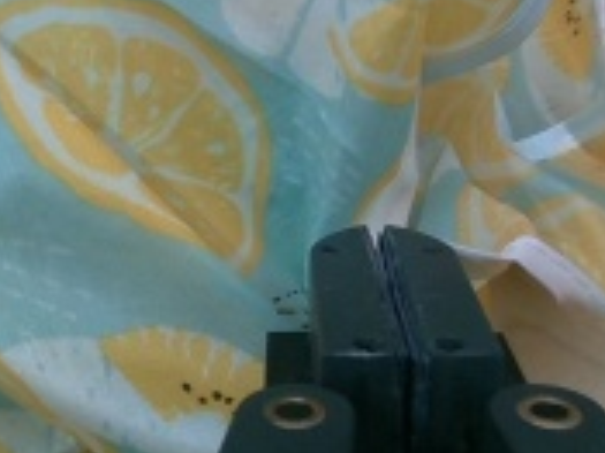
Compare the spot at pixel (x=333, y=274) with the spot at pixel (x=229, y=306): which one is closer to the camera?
the spot at pixel (x=333, y=274)

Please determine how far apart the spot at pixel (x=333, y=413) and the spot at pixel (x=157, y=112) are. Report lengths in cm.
9.0 centimeters

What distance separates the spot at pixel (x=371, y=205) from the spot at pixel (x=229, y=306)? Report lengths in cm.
3.0 centimeters

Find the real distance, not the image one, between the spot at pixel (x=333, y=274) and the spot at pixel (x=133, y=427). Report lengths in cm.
4.2 centimeters

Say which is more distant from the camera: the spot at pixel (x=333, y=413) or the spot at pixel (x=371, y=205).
the spot at pixel (x=371, y=205)

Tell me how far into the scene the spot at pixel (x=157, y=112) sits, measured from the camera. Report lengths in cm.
14.5 centimeters

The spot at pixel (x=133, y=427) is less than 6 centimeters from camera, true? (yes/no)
no

